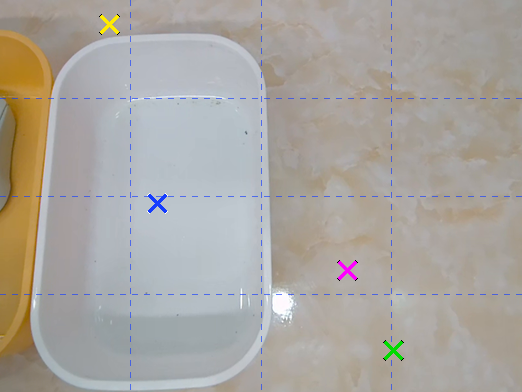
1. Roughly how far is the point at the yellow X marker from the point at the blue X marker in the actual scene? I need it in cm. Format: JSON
{"estimate_cm": 18.1}
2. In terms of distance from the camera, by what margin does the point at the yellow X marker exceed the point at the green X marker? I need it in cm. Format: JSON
{"estimate_cm": 9.7}
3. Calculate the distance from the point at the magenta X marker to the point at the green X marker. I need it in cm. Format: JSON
{"estimate_cm": 7.0}
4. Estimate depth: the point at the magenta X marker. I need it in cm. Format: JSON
{"estimate_cm": 34.7}
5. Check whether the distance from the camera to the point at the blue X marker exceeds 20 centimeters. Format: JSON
{"estimate": true}
